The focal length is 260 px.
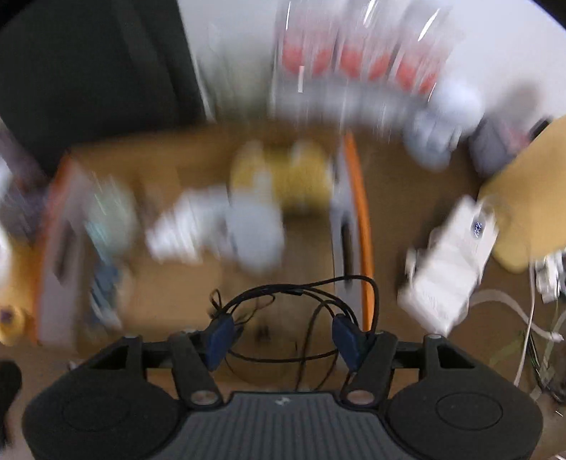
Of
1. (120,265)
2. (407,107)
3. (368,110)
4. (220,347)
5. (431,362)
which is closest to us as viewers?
(431,362)

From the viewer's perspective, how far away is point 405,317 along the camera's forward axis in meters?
0.256

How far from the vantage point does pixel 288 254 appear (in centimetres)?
27.9

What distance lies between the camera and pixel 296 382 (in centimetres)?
22.8

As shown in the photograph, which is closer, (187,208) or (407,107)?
(187,208)

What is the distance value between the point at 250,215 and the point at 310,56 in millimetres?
177

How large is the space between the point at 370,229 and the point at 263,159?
0.471 feet

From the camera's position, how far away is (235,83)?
0.981 ft

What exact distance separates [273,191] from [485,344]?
1.047 feet

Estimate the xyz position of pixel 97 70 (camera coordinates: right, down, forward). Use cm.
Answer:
(-16.9, -15.3, 16.8)

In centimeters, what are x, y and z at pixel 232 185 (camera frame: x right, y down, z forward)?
(-5.0, -4.4, 26.1)

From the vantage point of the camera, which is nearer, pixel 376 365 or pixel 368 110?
pixel 376 365

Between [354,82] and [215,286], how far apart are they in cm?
27.4

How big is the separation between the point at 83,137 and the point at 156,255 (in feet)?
0.625

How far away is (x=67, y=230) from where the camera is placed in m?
0.243

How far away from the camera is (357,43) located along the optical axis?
0.214 meters

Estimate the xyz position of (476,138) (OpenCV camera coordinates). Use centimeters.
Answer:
(32.4, -16.4, 34.4)

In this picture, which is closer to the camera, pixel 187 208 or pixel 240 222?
pixel 240 222

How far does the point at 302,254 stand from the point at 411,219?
0.478ft

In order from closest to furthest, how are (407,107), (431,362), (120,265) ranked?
(431,362) < (120,265) < (407,107)

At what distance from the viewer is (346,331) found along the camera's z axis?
0.343ft

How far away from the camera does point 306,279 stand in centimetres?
26.9

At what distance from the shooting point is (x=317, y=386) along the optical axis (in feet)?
0.746
